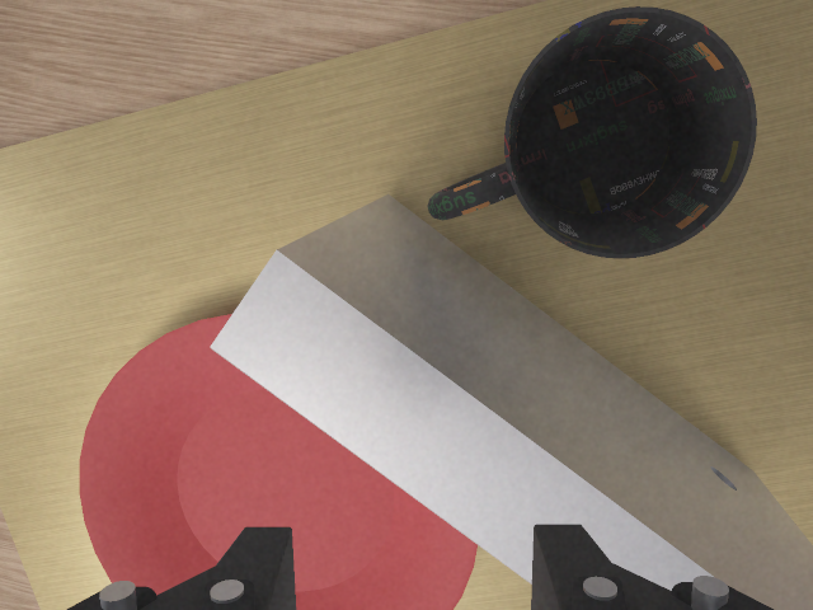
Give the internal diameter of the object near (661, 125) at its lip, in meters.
Approx. 0.072 m
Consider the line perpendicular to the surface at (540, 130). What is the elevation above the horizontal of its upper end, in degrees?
Approx. 90°
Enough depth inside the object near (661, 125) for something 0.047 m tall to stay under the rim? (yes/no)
Yes
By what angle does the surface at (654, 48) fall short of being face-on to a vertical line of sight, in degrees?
Approx. 86°
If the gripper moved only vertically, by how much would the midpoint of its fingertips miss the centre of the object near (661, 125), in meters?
Approx. 0.092 m
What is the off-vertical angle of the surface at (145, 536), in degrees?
Approx. 65°
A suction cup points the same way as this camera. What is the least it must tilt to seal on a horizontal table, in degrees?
Approx. 15°
